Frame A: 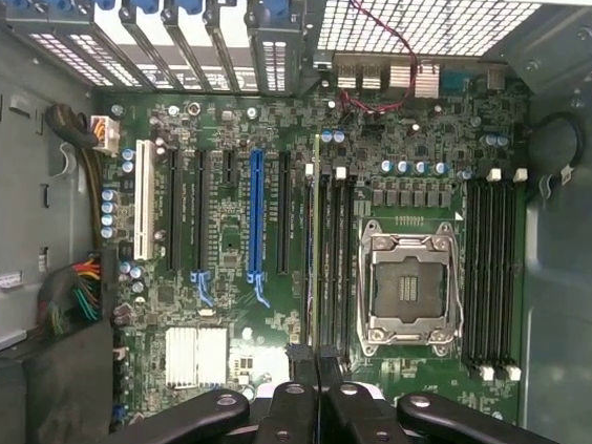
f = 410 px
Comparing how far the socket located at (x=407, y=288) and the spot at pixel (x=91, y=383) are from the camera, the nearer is the spot at pixel (x=91, y=383).
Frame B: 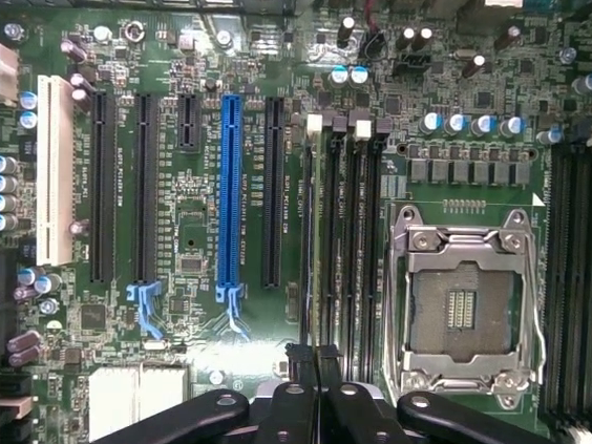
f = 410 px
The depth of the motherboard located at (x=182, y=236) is 204 millimetres.
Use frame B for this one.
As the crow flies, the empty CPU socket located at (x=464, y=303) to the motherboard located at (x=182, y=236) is 145 millimetres.
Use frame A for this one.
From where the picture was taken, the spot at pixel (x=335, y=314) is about 310 millimetres away.
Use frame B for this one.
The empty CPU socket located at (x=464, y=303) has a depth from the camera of 206 millimetres.
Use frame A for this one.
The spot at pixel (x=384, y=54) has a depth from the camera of 277 millimetres.
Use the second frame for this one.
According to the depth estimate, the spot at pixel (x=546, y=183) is 209 millimetres from the camera.
